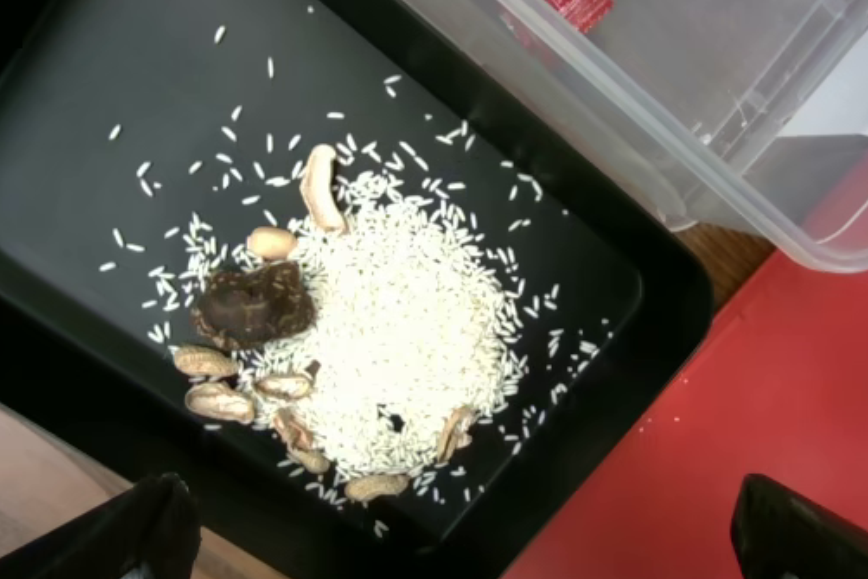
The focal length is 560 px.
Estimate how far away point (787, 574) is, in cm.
8.0
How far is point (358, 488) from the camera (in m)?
0.244
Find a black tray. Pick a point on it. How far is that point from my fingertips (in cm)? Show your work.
Where the fingertips would meet: pixel (460, 504), depth ≈ 9.5 cm
Black tray: pixel (121, 63), depth ≈ 20.4 cm
Ahead = object depth - fingertip depth = 20.4 - 9.5 = 10.9 cm
Right of the fingertips ≈ -12.5 cm
Down from the fingertips ≈ -12.3 cm
Straight-line distance = sqrt(ahead^2 + right^2 + down^2) = sqrt(10.9^2 + (-12.5)^2 + (-12.3)^2) = 20.6 cm
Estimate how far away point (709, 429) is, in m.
0.257
